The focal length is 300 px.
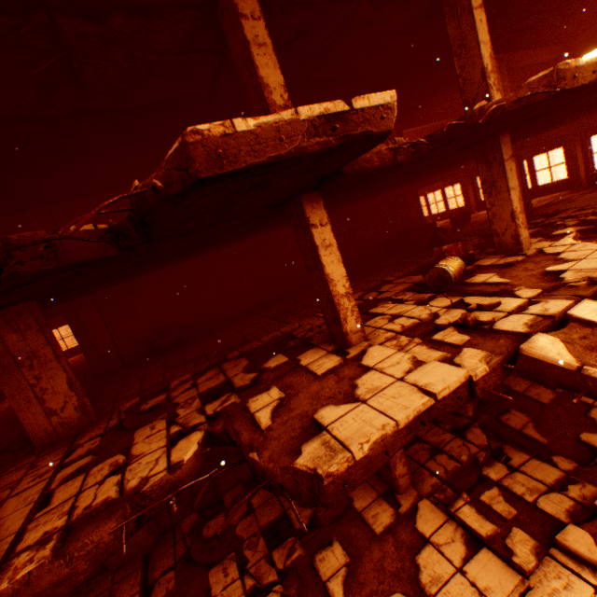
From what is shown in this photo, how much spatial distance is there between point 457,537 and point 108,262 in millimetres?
6828

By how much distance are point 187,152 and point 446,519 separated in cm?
637

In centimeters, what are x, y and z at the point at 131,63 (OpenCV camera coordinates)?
(-278, -389, 495)

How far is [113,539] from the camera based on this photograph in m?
3.17

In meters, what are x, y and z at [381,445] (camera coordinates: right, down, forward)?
(0.81, 1.44, 2.92)

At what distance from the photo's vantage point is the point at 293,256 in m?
13.0

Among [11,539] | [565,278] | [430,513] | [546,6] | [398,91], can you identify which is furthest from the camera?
[398,91]

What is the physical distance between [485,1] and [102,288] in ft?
40.7

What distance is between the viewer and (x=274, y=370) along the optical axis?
17.7ft

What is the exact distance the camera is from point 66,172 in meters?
7.71

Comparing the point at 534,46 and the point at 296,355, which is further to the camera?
the point at 534,46

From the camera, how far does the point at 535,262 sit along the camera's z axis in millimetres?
6121

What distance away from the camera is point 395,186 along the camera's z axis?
424 inches

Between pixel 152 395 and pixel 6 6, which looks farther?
pixel 152 395

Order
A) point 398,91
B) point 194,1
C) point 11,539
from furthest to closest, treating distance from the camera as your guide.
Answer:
point 398,91 → point 194,1 → point 11,539

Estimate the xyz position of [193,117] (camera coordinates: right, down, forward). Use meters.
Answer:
(-2.55, -4.41, 7.26)

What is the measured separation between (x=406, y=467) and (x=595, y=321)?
12.9ft

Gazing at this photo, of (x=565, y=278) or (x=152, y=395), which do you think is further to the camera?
(x=152, y=395)

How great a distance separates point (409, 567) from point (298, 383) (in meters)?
3.24

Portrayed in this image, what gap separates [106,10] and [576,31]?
15604 millimetres

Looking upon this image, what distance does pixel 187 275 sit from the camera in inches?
443

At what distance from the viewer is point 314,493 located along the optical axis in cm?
279

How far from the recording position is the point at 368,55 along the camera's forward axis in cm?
741
